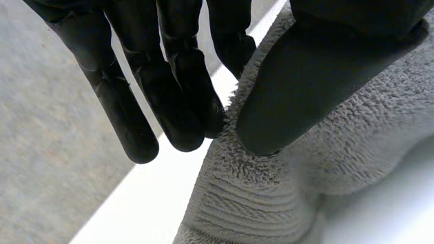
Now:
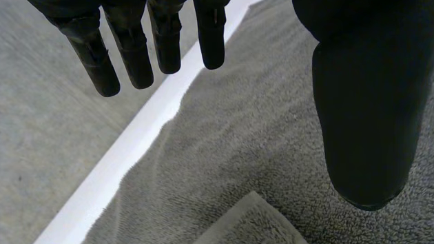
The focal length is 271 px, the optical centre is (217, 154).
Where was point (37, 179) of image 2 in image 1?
[117, 141]
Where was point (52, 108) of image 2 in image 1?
[132, 81]
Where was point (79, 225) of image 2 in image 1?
[154, 182]
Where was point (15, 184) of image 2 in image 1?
[101, 143]
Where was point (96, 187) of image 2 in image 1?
[165, 152]
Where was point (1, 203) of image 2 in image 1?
[90, 158]
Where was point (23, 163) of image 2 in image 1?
[107, 126]
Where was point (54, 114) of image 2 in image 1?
[133, 87]
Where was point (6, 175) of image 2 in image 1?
[95, 135]
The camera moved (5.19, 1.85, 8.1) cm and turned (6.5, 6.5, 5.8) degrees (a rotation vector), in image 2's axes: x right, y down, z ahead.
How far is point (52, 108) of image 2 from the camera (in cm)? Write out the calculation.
Match in image 1: (132, 81)
Lens distortion: small
Without the rotation = (132, 81) rotated by (-6.5, -6.5, -5.8) degrees = (94, 121)
Shift in x = 94 - 52 = 42 px
Pixels from centre = 94 - 217 = -123 px
Depth = (focal length · move right - pixels from centre · move ahead) / shift = (271 · 5.19 - (-123) · 8.1) / 42 = (1406.49 - (-996.3)) / 42 = 2402.79 / 42 = 57.2 cm
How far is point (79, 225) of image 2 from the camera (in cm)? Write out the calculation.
Match in image 1: (154, 182)
Lens distortion: small
Without the rotation = (154, 182) rotated by (-6.5, -6.5, -5.8) degrees = (124, 223)
Shift in x = 124 - 79 = 45 px
Pixels from centre = 124 - 217 = -93 px
Depth = (focal length · move right - pixels from centre · move ahead) / shift = (271 · 5.19 - (-93) · 8.1) / 45 = (1406.49 - (-753.3)) / 45 = 2159.79 / 45 = 48.0 cm
